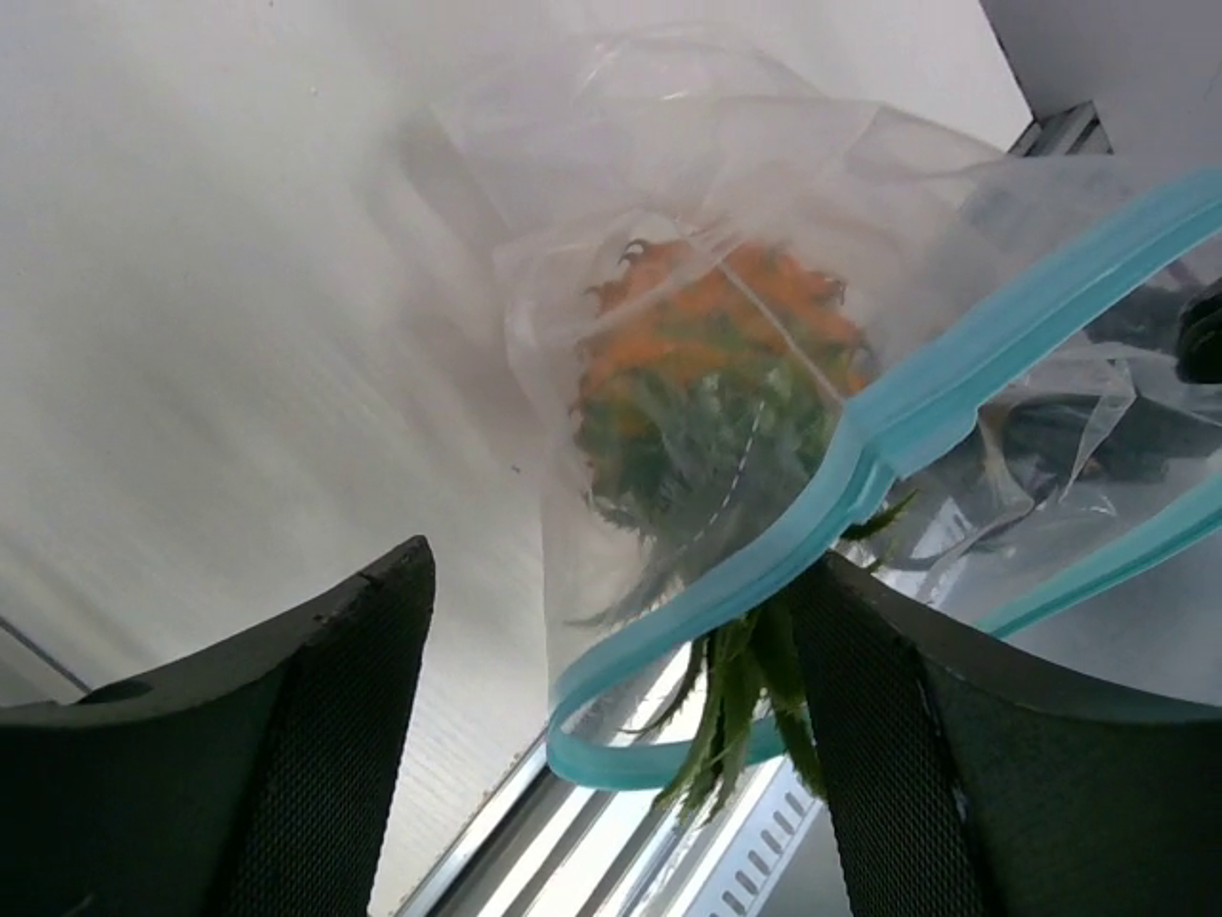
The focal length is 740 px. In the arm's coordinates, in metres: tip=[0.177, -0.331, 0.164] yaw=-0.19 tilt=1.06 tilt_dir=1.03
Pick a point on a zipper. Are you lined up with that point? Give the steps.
Zipper: at (917, 402)
Spot straight below the gripper: (401, 534)
Gap right in the image ~ 0.012 m
Gap up in the image ~ 0.021 m
Image right, in the arm's axes = (cos(yaw), sin(yaw)) = (cos(-0.19), sin(-0.19)) = (0.982, -0.189)
Image up, in the arm's axes = (-sin(yaw), cos(yaw)) = (0.189, 0.982)
Move = gap right * image right + gap up * image up = 0.012 * (0.982, -0.189) + 0.021 * (0.189, 0.982) = (0.016, 0.018) m
New position = tip + move = (0.177, -0.331) + (0.016, 0.018) = (0.193, -0.313) m
Distance to move = sqrt(0.016**2 + 0.018**2) = 0.024 m
Lined up (within 0.02 m)? 0.024 >= 0.02, so no
